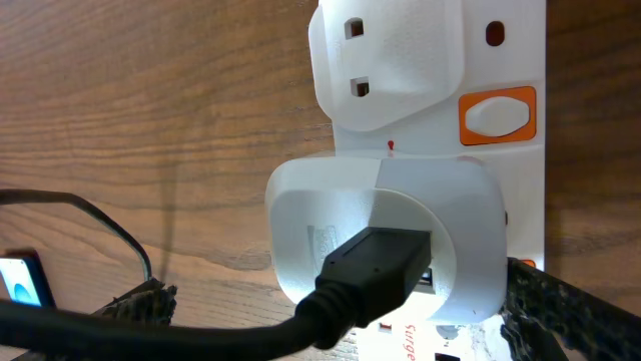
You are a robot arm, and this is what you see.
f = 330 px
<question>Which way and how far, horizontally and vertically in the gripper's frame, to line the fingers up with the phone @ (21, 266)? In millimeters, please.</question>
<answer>Move the gripper 283 mm to the left and 132 mm down.</answer>
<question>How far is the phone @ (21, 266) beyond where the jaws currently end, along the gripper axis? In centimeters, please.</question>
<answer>17.1 cm or so.</answer>
